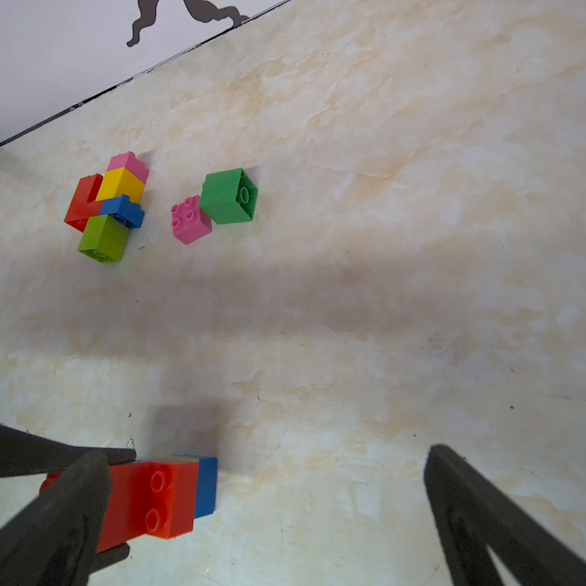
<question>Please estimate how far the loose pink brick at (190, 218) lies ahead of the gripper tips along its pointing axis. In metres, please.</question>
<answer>Around 0.236 metres.</answer>
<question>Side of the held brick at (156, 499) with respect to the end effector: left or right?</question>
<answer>Left.</answer>
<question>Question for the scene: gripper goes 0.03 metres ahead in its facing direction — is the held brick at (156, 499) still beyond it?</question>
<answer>Yes.</answer>
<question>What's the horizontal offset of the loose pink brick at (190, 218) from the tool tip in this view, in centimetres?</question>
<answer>Left 7.5 centimetres.</answer>
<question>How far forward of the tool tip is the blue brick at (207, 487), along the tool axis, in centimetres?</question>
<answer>Around 7.7 centimetres.</answer>
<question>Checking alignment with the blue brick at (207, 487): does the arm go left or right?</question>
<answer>Left.</answer>
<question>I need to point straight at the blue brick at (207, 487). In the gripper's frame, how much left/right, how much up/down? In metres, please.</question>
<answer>Left 0.042 metres; down 0.125 metres.</answer>
